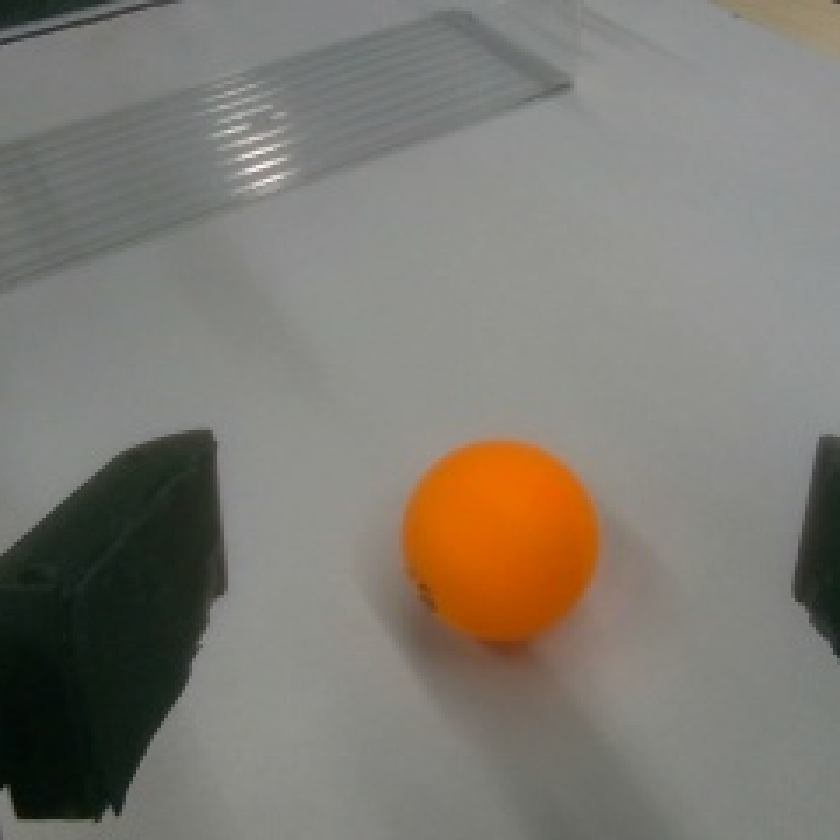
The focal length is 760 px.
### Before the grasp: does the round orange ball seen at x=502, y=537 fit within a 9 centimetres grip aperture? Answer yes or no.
yes

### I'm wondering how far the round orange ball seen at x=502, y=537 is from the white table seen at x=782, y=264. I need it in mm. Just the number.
159

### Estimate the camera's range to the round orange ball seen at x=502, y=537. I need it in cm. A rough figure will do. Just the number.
14

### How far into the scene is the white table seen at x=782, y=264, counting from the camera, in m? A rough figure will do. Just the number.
0.24

